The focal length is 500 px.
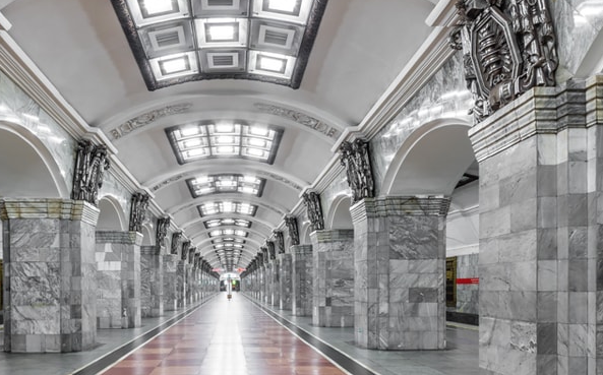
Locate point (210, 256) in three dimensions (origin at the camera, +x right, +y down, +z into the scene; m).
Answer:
(-10.51, 7.92, 54.79)

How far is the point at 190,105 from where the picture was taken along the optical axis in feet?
41.8

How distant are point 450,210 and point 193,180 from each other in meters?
10.2

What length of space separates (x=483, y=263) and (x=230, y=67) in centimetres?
713

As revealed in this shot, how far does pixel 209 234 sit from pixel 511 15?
32.7 metres

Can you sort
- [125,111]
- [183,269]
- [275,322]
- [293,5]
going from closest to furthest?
[293,5] → [125,111] → [275,322] → [183,269]

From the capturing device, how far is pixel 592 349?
5.19 metres

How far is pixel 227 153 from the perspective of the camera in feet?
57.4

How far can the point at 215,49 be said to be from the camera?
10343mm

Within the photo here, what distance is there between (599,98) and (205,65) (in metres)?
7.60

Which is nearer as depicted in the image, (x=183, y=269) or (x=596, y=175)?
(x=596, y=175)

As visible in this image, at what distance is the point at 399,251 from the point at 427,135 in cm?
288

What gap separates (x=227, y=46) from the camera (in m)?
10.3

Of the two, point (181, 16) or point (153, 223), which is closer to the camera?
point (181, 16)

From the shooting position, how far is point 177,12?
888 cm

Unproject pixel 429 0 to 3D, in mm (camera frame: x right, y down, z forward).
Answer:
(1607, -2455, 7540)

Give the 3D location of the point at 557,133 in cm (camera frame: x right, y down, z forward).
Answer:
(248, -48, 569)

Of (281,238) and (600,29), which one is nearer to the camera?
(600,29)

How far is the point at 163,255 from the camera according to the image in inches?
861

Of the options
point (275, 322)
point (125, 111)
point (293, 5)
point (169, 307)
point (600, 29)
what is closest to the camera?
point (600, 29)

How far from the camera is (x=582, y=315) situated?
5.29 m

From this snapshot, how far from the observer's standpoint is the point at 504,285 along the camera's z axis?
19.4ft

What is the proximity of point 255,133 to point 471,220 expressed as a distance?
7227mm
